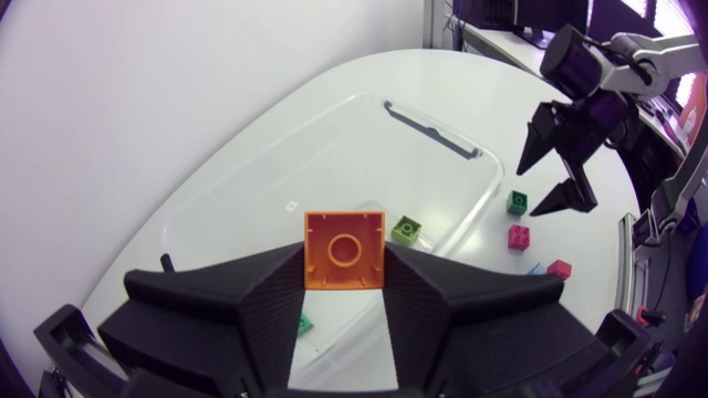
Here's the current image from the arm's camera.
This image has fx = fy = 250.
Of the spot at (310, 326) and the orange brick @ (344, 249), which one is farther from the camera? the spot at (310, 326)
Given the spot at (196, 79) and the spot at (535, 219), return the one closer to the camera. the spot at (535, 219)
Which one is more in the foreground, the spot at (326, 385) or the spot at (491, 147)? the spot at (326, 385)
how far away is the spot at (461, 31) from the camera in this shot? 1.072 m
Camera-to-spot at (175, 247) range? 0.186 m
